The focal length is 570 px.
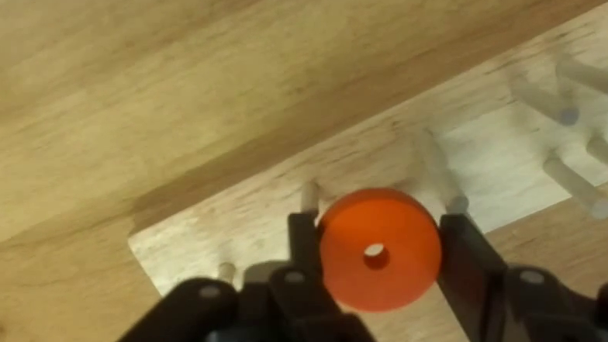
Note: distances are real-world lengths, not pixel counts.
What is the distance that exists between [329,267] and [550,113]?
8.4 centimetres

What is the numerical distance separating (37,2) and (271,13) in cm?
7.7

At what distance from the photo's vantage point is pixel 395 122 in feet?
0.611

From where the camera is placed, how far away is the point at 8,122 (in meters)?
0.198

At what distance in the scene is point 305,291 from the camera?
119 millimetres

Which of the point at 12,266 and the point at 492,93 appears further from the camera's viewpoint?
the point at 12,266

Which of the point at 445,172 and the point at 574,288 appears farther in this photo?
the point at 574,288

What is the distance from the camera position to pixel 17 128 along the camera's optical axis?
199 mm

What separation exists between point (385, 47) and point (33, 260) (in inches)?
6.06

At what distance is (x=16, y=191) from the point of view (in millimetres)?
206

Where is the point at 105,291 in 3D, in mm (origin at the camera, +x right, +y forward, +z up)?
(-78, 220, -48)

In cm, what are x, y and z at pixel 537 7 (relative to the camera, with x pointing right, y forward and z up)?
(7.3, 18.4, 5.1)

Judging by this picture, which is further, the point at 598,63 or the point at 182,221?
the point at 182,221

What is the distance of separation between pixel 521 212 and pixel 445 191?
28 millimetres

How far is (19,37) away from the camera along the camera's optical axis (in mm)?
189

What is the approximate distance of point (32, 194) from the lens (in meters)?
0.207

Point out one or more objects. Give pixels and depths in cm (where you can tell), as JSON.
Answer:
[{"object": "orange ring", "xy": [395, 275]}, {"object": "light-wood board", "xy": [187, 253], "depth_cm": 20.7}]

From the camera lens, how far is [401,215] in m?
0.159
